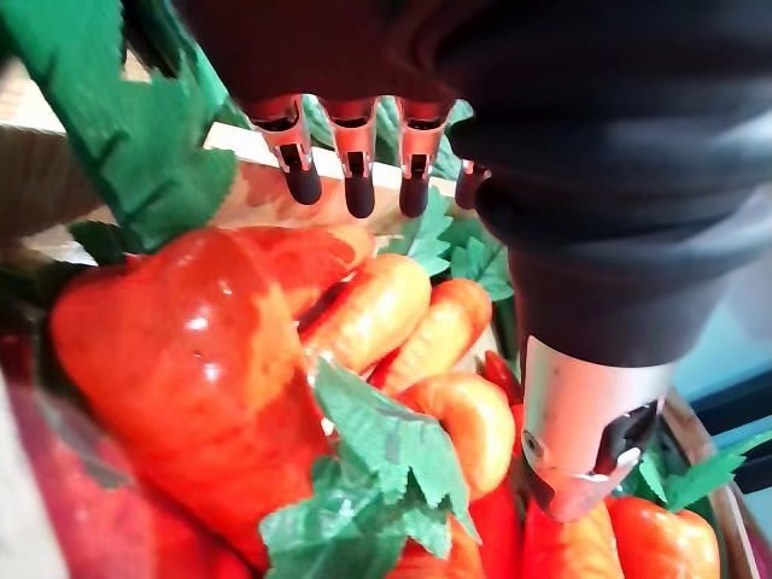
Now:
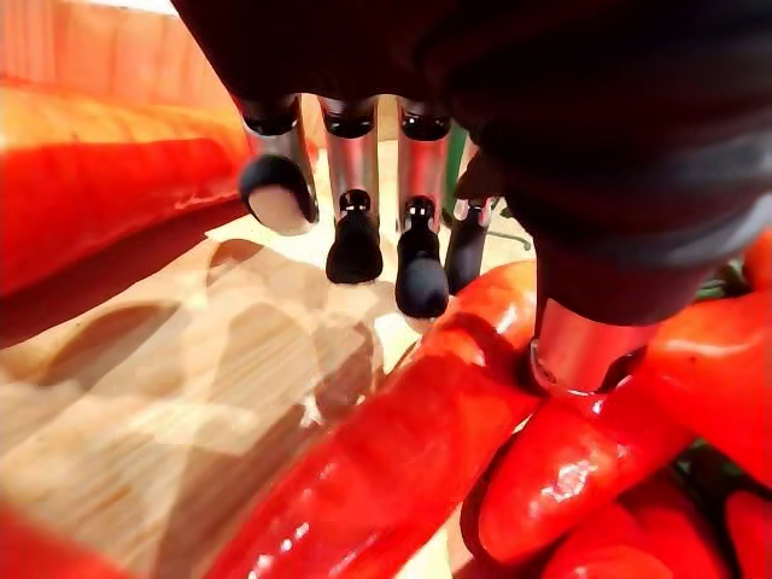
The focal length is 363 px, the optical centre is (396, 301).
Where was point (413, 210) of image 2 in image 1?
moved
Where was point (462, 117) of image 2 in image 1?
on the gripper
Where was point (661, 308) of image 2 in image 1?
on the gripper
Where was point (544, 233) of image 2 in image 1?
on the gripper
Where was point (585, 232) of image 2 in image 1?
on the gripper
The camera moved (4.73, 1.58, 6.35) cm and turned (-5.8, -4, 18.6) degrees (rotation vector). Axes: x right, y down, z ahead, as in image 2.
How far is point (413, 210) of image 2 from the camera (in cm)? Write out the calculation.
Same point in image 1: it moved, so can't triangulate
Depth ≈ 13.4 cm
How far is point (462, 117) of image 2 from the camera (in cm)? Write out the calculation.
Same point in image 1: it moves with the camera, so can't triangulate
Depth ≈ 6.5 cm
